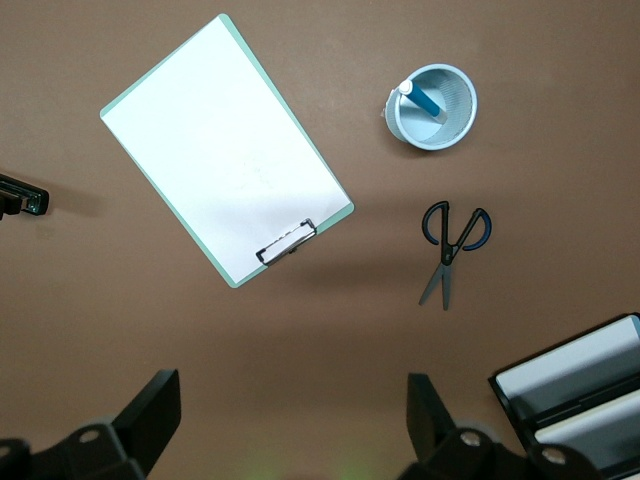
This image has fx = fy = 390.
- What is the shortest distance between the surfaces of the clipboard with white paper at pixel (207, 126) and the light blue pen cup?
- 3.7 inches
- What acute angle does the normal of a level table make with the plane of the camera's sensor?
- 76°
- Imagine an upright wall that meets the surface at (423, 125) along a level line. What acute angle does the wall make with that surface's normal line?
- 3°
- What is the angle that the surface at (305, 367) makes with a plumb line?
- 90°
